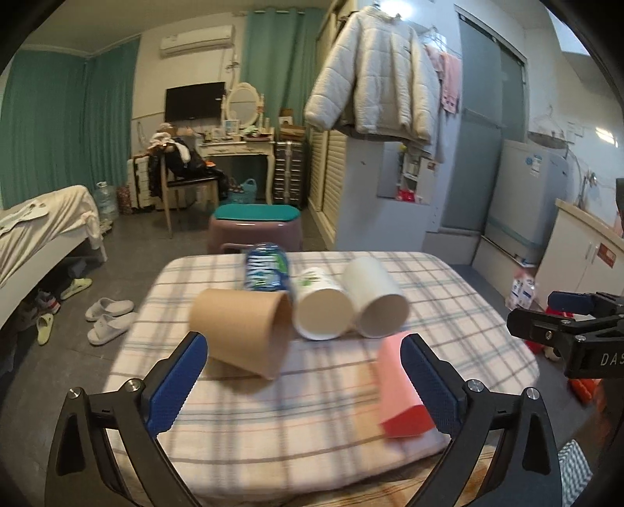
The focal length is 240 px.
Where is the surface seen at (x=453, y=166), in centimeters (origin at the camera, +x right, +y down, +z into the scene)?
(98.6, -66.0, 124.4)

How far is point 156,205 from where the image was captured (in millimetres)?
2266

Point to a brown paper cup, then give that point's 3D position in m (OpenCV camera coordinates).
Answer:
[243,335], at (-0.049, 0.057, 0.191)

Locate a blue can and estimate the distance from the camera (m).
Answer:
(265,271), 0.285 m

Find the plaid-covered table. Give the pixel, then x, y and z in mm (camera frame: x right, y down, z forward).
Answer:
(460,296), at (286, 54, 367)

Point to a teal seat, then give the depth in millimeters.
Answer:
(255,226), 751 millimeters

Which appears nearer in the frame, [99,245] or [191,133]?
[99,245]

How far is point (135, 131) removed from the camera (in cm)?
208.3

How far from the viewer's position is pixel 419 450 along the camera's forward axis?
0.15 metres

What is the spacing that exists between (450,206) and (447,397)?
170.4 cm

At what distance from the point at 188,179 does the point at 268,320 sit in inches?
68.92

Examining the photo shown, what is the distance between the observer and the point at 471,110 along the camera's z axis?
1.03 m

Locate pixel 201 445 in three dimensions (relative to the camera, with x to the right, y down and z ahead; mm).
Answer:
(-88, 154, 151)

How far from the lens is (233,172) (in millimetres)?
2331

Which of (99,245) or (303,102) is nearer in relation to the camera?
(99,245)

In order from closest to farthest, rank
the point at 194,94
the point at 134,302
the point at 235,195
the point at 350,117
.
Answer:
the point at 350,117, the point at 134,302, the point at 235,195, the point at 194,94

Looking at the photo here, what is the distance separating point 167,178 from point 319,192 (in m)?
1.27

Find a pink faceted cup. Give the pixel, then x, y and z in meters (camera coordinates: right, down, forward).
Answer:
(399,384), at (0.079, 0.096, 0.168)

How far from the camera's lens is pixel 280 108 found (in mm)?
2194

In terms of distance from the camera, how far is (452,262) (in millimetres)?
1595

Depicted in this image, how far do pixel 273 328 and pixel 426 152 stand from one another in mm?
1283

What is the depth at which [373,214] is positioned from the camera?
1.31 meters

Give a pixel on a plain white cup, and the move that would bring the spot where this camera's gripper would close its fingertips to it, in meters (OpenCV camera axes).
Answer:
(376, 302), offset (0.082, 0.005, 0.127)
